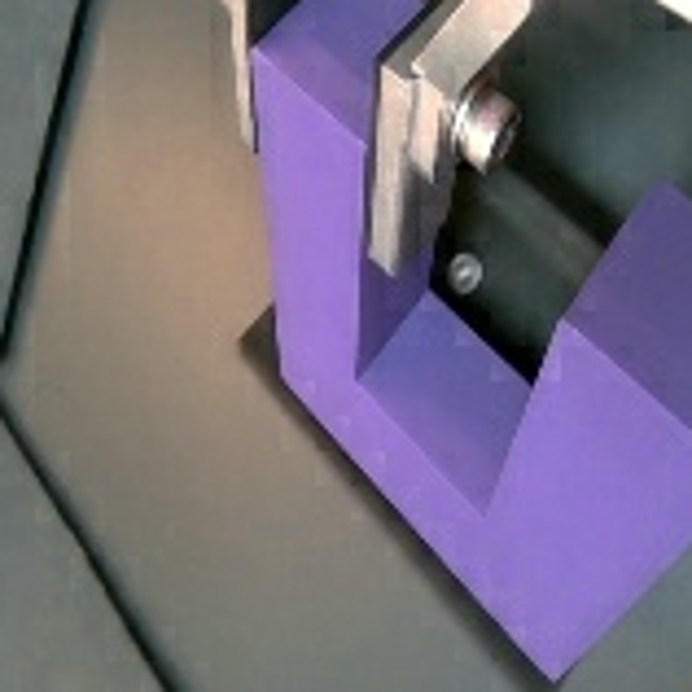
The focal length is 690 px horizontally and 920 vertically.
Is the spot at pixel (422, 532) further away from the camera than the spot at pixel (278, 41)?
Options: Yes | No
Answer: Yes
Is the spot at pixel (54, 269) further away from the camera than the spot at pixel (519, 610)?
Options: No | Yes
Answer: Yes
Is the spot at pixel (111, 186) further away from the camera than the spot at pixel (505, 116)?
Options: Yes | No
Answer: Yes
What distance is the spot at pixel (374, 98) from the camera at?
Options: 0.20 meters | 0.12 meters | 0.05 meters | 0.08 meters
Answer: 0.12 meters
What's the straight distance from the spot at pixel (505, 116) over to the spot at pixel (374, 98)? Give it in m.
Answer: 0.03 meters.
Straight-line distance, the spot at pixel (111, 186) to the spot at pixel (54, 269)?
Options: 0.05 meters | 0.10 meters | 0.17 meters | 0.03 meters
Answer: 0.05 meters
